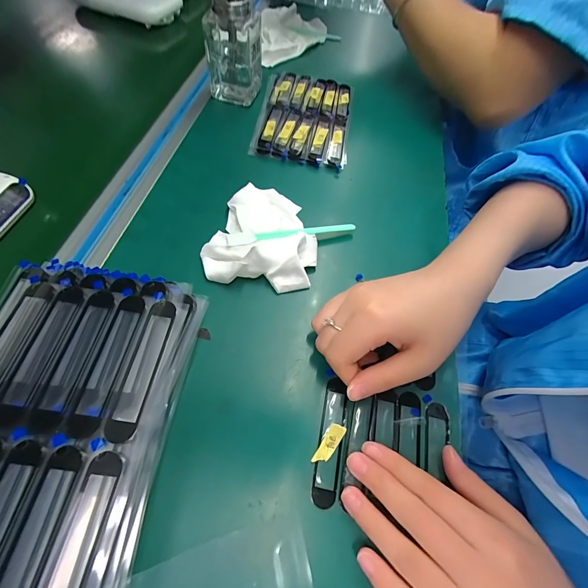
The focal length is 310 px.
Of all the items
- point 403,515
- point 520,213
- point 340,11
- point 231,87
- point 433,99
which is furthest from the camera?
point 340,11

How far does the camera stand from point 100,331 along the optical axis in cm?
18.4

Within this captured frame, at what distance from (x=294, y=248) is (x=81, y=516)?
205mm

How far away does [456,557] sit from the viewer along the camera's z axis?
154 millimetres

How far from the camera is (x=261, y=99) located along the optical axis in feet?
1.25

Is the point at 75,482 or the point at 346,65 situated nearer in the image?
the point at 75,482

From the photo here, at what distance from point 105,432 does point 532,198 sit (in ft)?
1.16

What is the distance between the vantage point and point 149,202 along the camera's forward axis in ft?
0.96

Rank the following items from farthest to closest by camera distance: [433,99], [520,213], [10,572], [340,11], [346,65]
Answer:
[346,65] > [340,11] > [433,99] > [520,213] > [10,572]

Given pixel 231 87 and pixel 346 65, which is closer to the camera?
pixel 231 87

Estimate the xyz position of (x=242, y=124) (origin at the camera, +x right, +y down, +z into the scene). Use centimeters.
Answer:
(-6.1, -20.2, 36.8)

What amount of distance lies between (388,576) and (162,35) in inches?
25.90

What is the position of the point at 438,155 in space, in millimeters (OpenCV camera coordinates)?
(233, -223, 499)

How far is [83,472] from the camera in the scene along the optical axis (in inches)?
5.81

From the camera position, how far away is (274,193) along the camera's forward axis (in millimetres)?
307

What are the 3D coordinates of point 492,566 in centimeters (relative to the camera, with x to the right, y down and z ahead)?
(9.6, 13.1, 14.8)

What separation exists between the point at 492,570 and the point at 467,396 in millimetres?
167

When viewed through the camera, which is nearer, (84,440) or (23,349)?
(84,440)

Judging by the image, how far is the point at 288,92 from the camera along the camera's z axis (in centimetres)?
38.6

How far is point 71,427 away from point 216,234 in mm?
182

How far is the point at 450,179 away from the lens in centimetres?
46.5

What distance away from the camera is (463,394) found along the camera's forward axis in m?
0.30

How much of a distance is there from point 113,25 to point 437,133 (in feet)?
1.66
